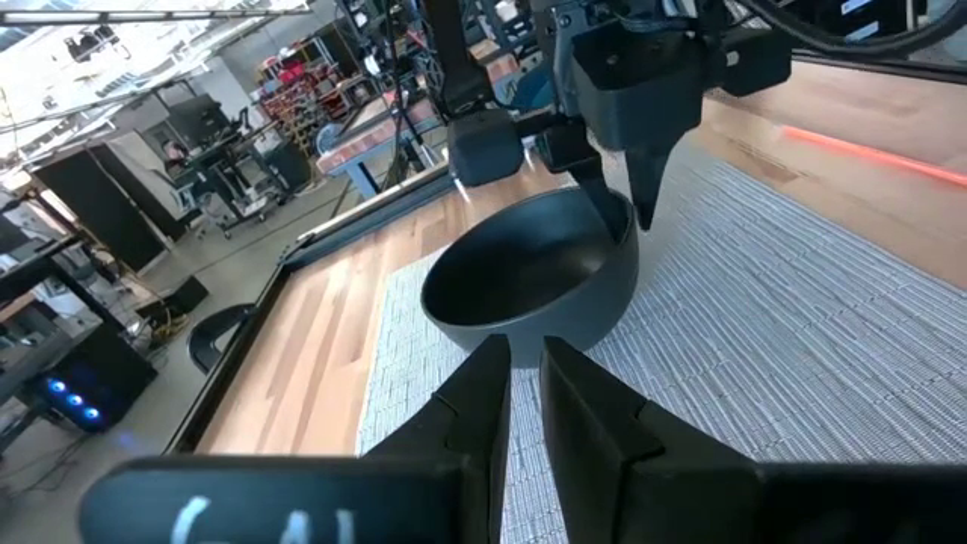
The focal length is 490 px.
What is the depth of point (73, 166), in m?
3.306
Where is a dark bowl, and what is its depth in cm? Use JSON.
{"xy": [532, 278], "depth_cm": 38.8}
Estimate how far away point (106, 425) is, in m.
3.092
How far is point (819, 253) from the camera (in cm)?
30.2
